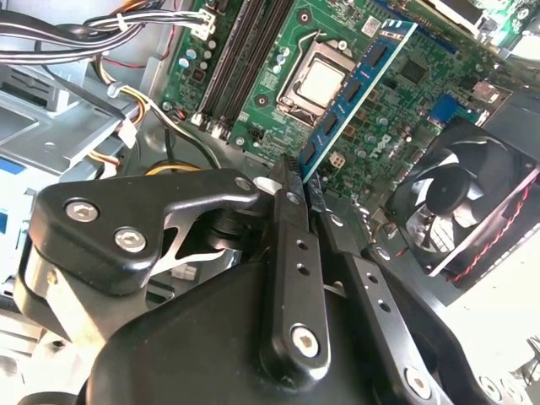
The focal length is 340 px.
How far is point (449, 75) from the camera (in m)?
0.288
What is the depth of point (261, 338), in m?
0.069
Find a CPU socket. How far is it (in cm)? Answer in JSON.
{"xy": [317, 80], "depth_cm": 28.3}
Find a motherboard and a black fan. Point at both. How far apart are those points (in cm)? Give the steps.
Motherboard: pixel (405, 126), depth ~ 30.9 cm
Black fan: pixel (459, 202), depth ~ 22.0 cm
Difference in the image plane ~ 7.0 cm
Depth difference = 30.9 - 22.0 = 8.9 cm
Distance = sqrt(difference in the image plane**2 + depth difference**2) = sqrt(7.0**2 + 8.9**2) = 11.3 cm
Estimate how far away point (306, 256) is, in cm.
9.2
